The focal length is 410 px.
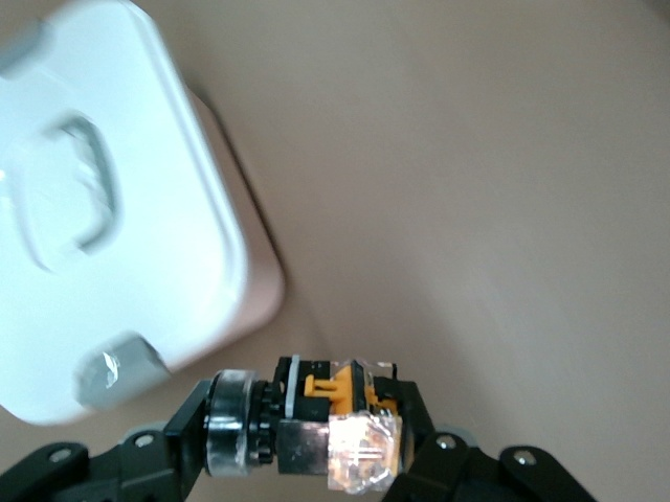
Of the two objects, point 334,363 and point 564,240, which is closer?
point 334,363

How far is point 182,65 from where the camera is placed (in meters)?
0.507

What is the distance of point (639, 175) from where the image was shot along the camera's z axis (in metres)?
0.347

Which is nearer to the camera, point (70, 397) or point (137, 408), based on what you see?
point (70, 397)

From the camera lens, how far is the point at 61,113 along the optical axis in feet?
1.066

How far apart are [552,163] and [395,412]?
1.062 feet

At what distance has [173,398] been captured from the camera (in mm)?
439

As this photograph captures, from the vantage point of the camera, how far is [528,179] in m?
0.372

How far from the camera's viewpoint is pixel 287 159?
0.445m

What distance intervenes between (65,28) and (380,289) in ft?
1.170

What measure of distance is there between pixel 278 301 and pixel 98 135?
20.7 centimetres

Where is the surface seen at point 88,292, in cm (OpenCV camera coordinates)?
(-18.1, 2.9, 29.2)

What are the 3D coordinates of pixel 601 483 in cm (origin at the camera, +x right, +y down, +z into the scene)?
(21.1, 18.5, 32.0)

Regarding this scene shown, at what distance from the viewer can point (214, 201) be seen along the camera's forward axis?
0.277 metres

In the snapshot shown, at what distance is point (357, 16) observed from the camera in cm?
44.8

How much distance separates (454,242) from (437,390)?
0.451 feet

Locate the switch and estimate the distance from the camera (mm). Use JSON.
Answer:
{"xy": [326, 424], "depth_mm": 127}

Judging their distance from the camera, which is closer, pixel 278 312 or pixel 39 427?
pixel 278 312
